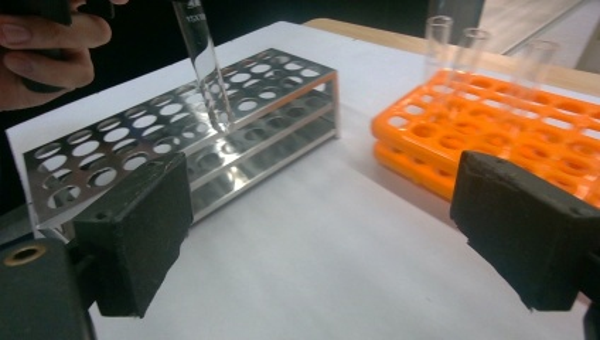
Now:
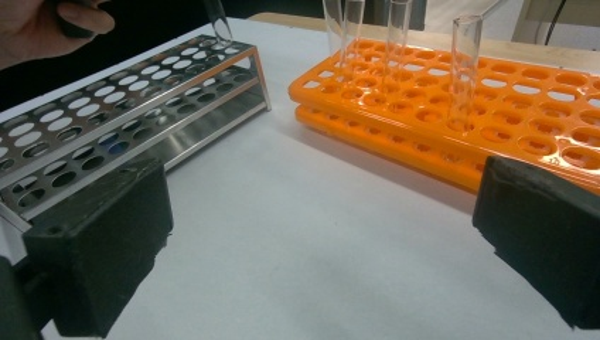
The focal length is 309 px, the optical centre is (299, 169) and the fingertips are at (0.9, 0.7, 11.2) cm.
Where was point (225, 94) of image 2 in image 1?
[298, 121]
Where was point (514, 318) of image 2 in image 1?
out of view
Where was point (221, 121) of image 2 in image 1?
[288, 149]
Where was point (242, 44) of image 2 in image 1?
[319, 66]
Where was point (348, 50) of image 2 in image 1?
[438, 81]
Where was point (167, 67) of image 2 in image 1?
[237, 86]
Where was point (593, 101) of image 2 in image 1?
out of view
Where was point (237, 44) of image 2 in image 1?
[313, 65]
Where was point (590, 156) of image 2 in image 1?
out of view
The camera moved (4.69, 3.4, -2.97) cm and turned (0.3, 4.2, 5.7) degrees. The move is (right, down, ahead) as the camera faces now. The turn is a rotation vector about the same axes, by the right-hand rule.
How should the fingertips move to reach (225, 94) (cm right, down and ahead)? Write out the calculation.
In image 1: (298, 121)
Lens distortion: small
With the camera's turn undone = (298, 121) rotated by (-0.3, -4.2, -5.7) degrees = (271, 124)
Parallax in x = 271 - 225 = 46 px
Pixels from centre = 271 - 299 = -28 px
Depth = (focal length * move right - pixels from centre * move ahead) / parallax = (309 * 4.69 - (-28) * (-2.97)) / 46 = (1449.21 - 83.16) / 46 = 1366.05 / 46 = 29.7 cm
Right of the camera = (x - centre x) * depth / focal length = (225 - 299) * 29.7 / 309 = -7.1 cm
Down from the camera = (y - centre y) * depth / focal length = (94 - 169) * 29.7 / 309 = -7.2 cm
Offset = (right, down, depth) - fingertips = (-7.1, -7.2, 29.7) - (0.9, 0.7, 11.2) = (-8.0, -7.9, 18.5) cm
Between the fingers? no
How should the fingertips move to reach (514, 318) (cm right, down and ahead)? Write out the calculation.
In image 1: out of view, so can't triangulate
Estimated depth ~ 16.2 cm
Right of the camera ~ 11.4 cm
Down from the camera ~ 7.9 cm
Offset = (right, down, depth) - fingertips = (11.4, 7.9, 16.2) - (0.9, 0.7, 11.2) = (10.5, 7.2, 5.0) cm
Between the fingers? no
